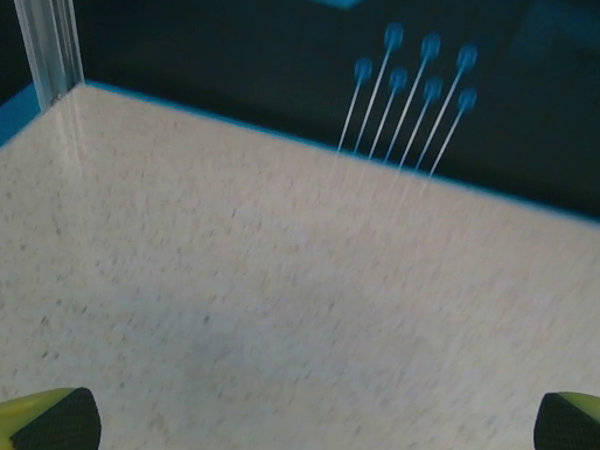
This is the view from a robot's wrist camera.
Question: What's the distance from my viewpoint to point (371, 163)? Give it in inches. Answer in JSON.
Answer: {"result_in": 20.0}

Question: What's the depth to point (278, 210)? Give it in inches. Answer in JSON.
Answer: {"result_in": 16.5}

Question: Answer this for the image: point (294, 290) closer to the camera than point (32, 101)? Answer in JSON.
Answer: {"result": true}

Question: Determine whether point (234, 179) or point (86, 367) is closer to the camera. Answer in JSON.
Answer: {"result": "point (86, 367)"}

